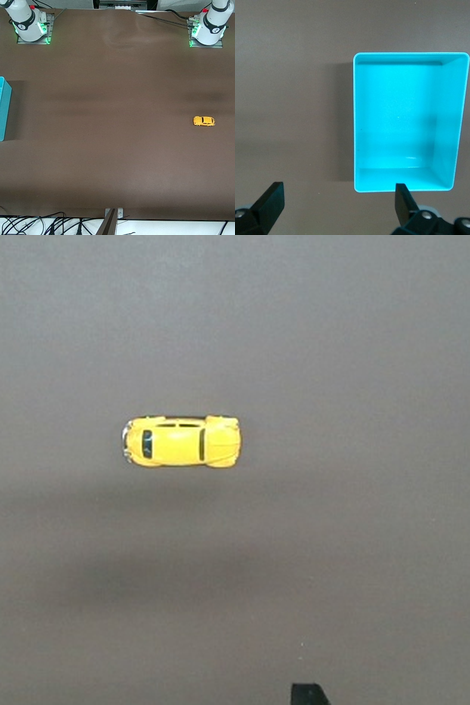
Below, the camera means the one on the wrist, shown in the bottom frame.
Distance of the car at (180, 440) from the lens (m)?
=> 0.516 metres
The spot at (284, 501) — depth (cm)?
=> 57.6 centimetres
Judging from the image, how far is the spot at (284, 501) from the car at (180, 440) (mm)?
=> 127 millimetres
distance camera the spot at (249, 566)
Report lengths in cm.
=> 58.4 centimetres
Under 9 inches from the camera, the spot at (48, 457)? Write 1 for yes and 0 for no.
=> 0
